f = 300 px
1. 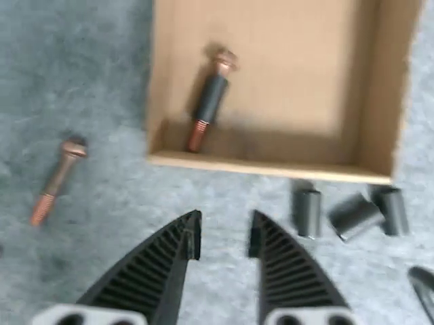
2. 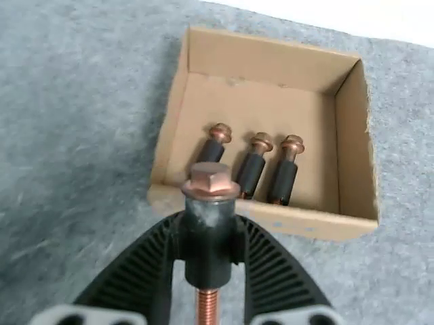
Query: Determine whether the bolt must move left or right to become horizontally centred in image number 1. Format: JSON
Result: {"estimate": "right"}
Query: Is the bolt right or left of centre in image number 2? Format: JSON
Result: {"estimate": "right"}
